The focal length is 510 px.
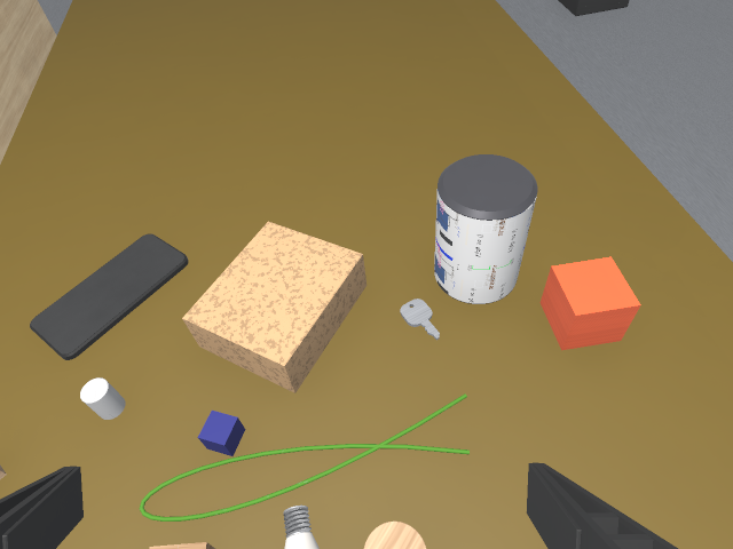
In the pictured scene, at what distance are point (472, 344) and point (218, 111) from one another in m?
0.477

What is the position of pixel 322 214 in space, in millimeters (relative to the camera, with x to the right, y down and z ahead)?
(-47, -63, 537)

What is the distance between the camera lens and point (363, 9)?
84.8 cm

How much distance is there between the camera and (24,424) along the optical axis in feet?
1.332

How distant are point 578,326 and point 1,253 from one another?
1.878 feet

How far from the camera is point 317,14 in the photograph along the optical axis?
85.1 cm

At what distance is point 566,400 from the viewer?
385 millimetres

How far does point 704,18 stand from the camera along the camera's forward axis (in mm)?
2018

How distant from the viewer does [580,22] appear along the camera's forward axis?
2.082 meters

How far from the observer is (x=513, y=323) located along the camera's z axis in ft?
1.418

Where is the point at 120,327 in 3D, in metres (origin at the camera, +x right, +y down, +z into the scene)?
(-0.224, 0.049, 0.461)

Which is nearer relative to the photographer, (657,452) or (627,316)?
(657,452)

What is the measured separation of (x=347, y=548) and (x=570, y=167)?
0.436 meters

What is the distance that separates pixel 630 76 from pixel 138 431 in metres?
1.968

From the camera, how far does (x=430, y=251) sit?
1.614ft

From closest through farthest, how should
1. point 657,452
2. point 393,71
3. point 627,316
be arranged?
point 657,452
point 627,316
point 393,71

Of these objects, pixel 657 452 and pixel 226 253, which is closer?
pixel 657 452
